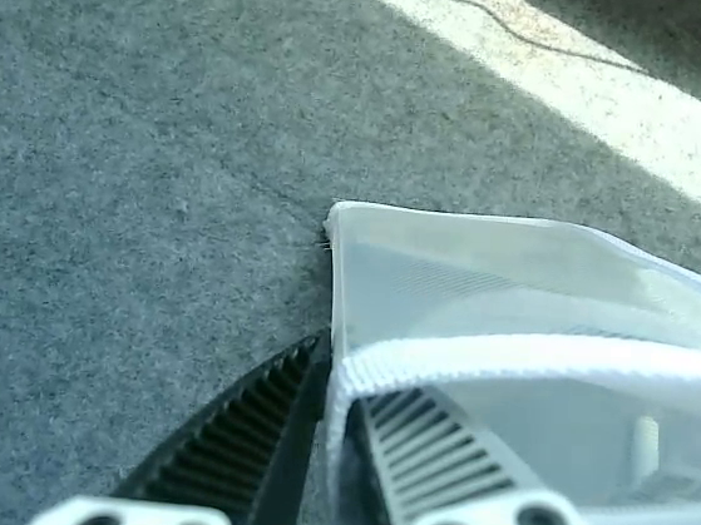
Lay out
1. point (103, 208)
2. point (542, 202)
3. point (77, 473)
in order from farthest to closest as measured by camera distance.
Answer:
1. point (542, 202)
2. point (103, 208)
3. point (77, 473)

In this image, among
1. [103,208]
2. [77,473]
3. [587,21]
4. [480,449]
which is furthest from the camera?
[587,21]

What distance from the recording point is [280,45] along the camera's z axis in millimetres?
316

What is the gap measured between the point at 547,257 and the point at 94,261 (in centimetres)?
22.1

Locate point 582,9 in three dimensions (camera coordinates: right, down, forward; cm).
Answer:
(14.3, -15.6, 35.2)

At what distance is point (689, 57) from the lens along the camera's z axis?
0.35 meters

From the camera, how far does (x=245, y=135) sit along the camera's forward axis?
11.75 inches

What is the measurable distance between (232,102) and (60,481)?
199mm

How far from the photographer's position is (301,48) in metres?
0.32

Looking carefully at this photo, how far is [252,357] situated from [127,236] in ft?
0.28

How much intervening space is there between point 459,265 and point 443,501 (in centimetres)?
19.4

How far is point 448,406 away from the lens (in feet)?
0.33

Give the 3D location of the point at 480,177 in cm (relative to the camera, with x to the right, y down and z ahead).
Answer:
(7.1, -4.7, 31.2)

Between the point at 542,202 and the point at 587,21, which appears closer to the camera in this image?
the point at 542,202

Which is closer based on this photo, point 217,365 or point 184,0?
point 217,365

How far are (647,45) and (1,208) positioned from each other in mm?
374

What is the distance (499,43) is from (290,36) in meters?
0.12

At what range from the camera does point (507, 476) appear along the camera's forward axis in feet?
0.27

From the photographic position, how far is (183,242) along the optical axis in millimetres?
279

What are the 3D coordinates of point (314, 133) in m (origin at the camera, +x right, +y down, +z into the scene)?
(-0.020, -0.069, 0.304)

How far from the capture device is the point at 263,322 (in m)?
0.28

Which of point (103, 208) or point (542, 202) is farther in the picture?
point (542, 202)

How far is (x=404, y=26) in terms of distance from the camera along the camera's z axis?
1.085 feet
